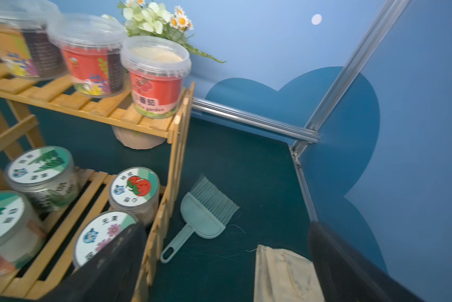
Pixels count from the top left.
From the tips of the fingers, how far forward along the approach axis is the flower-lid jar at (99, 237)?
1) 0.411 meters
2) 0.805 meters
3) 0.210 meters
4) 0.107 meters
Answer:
4) 0.107 meters
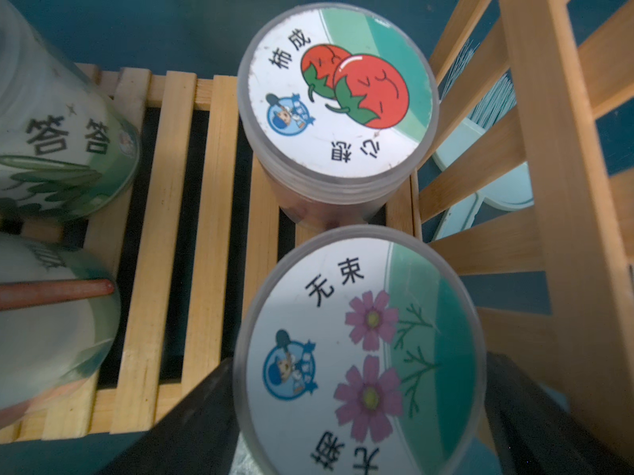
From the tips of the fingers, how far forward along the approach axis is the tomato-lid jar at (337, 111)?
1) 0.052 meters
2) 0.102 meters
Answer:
1) 0.052 meters
